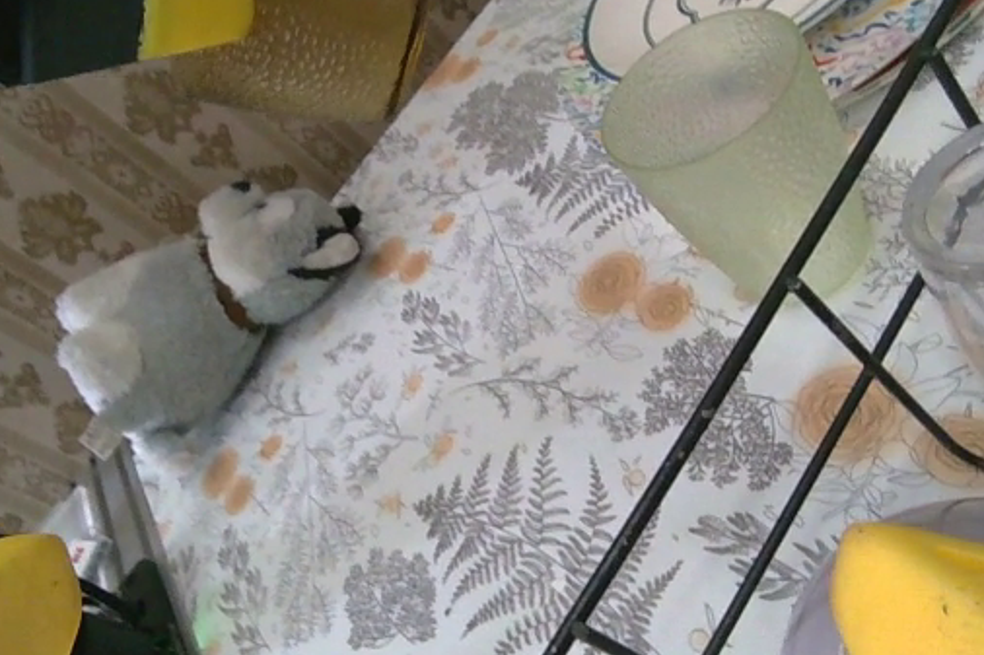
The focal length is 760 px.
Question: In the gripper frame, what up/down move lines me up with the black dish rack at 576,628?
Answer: Down 3.5 inches.

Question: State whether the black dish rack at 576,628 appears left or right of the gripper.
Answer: Right.

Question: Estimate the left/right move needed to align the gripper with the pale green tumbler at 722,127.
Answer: Right 3.8 inches.

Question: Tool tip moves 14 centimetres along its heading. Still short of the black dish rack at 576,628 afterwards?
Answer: Nope.

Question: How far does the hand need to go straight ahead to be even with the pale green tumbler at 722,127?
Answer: Around 7.5 inches.

